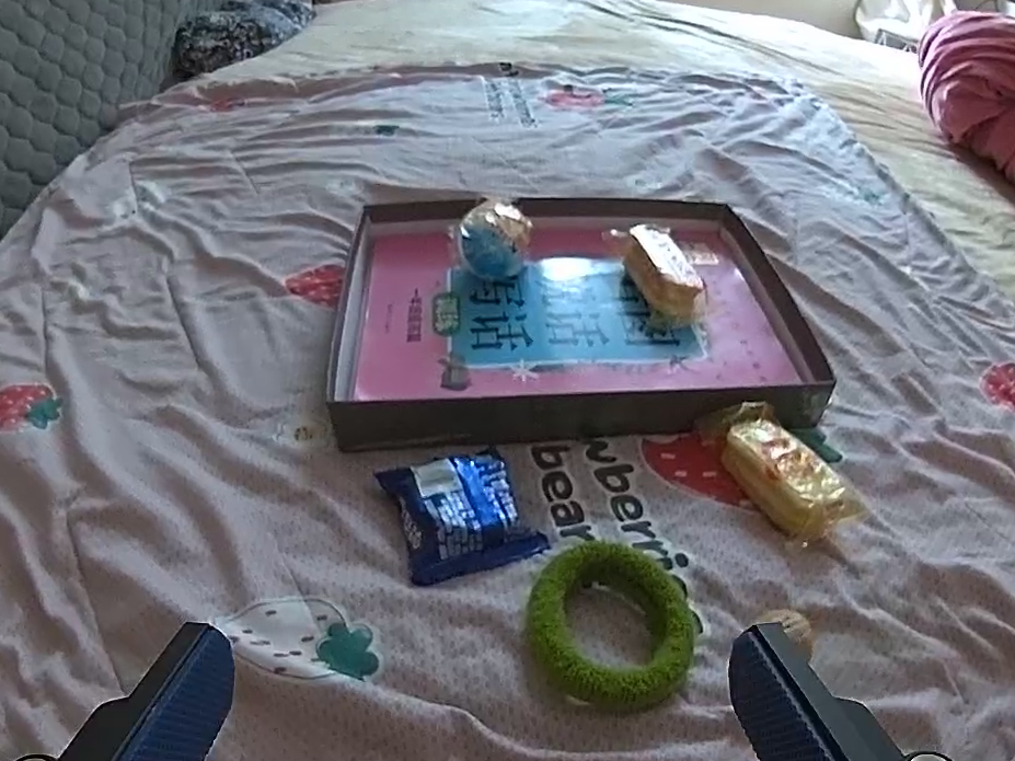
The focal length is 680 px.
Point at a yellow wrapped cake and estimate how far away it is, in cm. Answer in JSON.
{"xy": [784, 473], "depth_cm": 33.0}
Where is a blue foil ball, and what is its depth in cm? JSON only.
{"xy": [492, 239], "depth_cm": 45.2}
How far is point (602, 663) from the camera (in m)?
0.280
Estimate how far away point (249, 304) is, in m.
0.477
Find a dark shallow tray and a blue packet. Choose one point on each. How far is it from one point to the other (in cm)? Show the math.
Dark shallow tray: at (575, 421), depth ≈ 38.0 cm
Blue packet: at (461, 514), depth ≈ 32.8 cm
Offset in the image plane ≈ 7.8 cm
Depth offset = 38.0 - 32.8 = 5.2 cm
Total distance = sqrt(offset in the image plane^2 + depth offset^2) = sqrt(7.8^2 + 5.2^2) = 9.4 cm
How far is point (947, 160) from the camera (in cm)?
74.3
